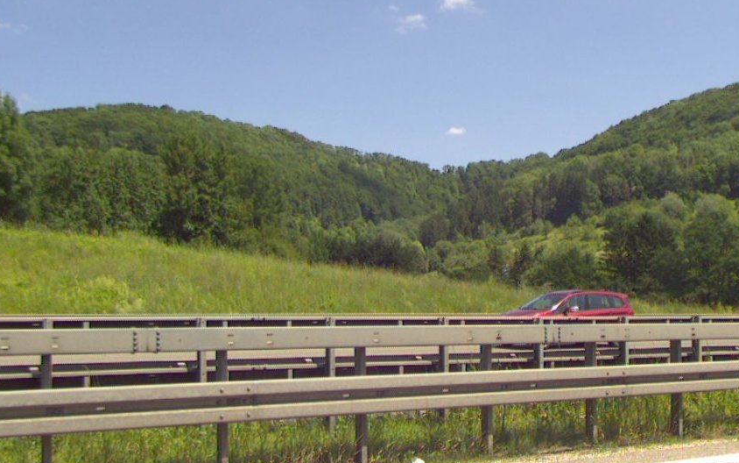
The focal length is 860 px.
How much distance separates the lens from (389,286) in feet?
108

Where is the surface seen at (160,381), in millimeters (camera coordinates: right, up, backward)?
(-1900, -1320, -7861)

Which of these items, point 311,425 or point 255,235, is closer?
point 311,425

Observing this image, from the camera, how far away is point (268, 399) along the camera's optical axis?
6.91 m

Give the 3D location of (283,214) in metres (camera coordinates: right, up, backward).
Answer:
(-7.61, 1.40, -76.94)

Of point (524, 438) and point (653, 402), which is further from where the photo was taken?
point (653, 402)

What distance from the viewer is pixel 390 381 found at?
291 inches

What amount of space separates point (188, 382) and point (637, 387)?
15.4 feet

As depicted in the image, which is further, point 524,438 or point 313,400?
point 524,438

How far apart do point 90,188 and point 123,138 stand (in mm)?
7415

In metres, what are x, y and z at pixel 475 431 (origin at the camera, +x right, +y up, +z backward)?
(1.03, -1.87, -8.26)

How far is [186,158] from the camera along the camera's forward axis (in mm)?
64281

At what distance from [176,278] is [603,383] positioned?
904 inches

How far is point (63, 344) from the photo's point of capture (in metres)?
6.37

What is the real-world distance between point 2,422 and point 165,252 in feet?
88.1

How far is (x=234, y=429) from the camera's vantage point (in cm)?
745

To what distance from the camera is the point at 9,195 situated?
53.9m

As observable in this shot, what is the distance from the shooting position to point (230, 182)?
6494 cm

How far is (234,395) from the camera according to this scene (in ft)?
22.2

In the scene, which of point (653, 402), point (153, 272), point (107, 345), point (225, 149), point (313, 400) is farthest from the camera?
point (225, 149)

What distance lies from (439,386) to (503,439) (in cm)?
127

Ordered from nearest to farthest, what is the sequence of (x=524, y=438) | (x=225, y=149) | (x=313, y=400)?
(x=313, y=400), (x=524, y=438), (x=225, y=149)

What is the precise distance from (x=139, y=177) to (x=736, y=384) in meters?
53.7
